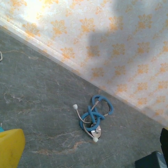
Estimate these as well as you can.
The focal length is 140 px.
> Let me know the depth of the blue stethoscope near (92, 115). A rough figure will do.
roughly 0.37 m
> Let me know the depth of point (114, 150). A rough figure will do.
roughly 0.38 m
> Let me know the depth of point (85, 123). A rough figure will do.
roughly 0.37 m
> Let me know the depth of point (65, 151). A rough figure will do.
roughly 0.29 m
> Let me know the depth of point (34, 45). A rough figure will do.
roughly 0.48 m
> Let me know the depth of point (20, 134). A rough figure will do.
roughly 0.09 m
